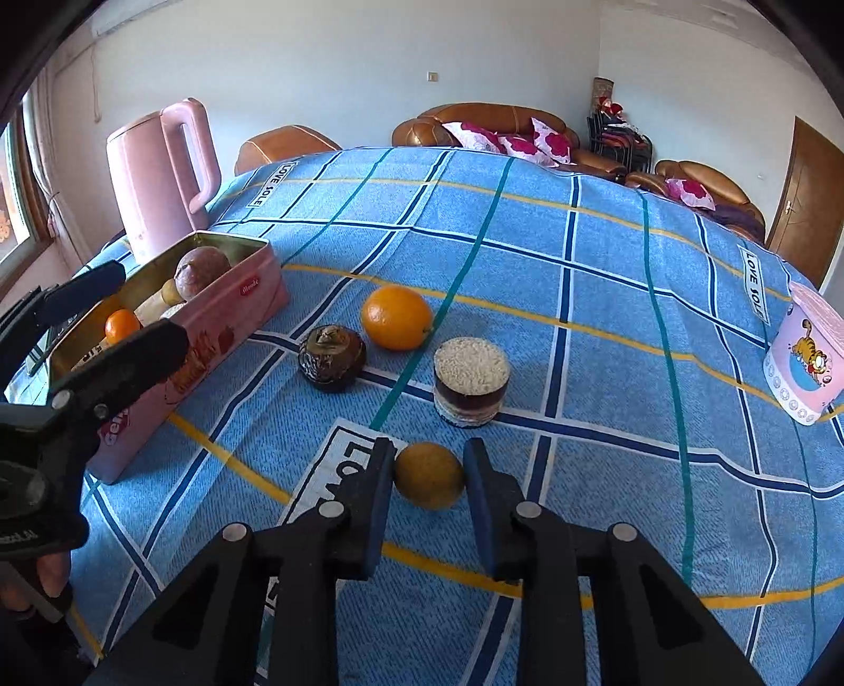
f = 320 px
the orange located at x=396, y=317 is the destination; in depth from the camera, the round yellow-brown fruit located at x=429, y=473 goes farther
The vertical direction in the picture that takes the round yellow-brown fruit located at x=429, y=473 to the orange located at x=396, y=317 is up.
